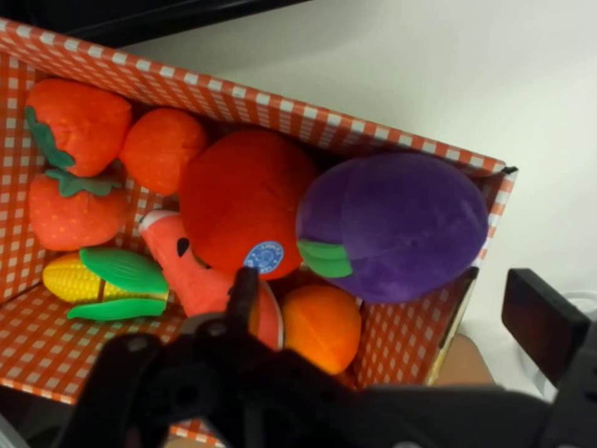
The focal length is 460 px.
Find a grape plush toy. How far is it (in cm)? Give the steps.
Location: (398, 226)
Opposite edges: (297, 243), (487, 212)
Size in pixels = sqrt((487 - 297)**2 + (243 - 212)**2) = 193 px
True size ~ 8.1 cm
Distance = focal length * true size / size in pixels = 460 * 8.1 / 193 = 19.3 cm
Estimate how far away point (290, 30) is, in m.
0.279
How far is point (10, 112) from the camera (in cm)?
24.6
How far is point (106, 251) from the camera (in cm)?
28.6
